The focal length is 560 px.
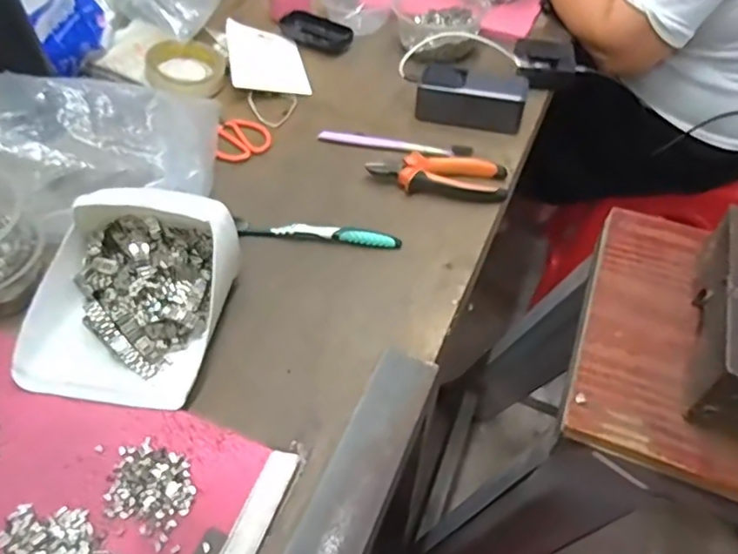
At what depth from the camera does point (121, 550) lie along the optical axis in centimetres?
37.5

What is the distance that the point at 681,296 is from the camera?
575 mm

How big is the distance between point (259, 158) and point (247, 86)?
12.7 cm

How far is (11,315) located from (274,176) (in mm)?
292

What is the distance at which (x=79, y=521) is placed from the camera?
385 mm

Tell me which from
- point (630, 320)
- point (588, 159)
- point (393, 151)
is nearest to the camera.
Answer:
point (630, 320)

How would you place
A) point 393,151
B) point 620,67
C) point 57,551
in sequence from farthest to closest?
1. point 620,67
2. point 393,151
3. point 57,551

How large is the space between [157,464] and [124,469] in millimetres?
24

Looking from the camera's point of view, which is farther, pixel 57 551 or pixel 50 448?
pixel 50 448

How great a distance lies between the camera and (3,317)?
50.1cm

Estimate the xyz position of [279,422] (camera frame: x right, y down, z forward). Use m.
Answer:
(-0.071, 0.115, 0.447)

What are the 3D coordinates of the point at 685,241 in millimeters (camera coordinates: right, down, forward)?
(347, -39, 620)

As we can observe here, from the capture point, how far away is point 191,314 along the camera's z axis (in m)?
0.478

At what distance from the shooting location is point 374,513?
1.324 feet

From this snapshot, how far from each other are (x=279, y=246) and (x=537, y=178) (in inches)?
29.51

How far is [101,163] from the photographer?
580 millimetres

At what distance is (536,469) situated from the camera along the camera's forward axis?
1.858 ft

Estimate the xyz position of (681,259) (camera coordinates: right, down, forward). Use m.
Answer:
(0.336, -0.019, 0.607)

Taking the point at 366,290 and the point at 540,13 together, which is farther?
the point at 540,13

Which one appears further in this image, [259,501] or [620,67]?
[620,67]

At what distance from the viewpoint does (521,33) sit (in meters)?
0.820

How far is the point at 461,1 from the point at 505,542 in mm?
749

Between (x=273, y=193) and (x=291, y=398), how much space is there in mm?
254
